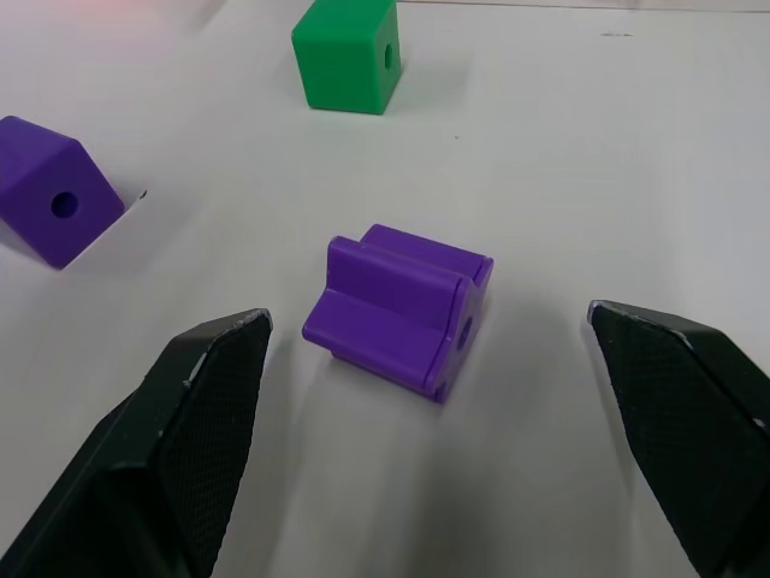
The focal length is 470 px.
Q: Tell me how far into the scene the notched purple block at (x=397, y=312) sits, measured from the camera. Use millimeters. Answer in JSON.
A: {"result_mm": 96}
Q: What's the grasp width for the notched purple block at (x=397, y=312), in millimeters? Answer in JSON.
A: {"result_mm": 34}
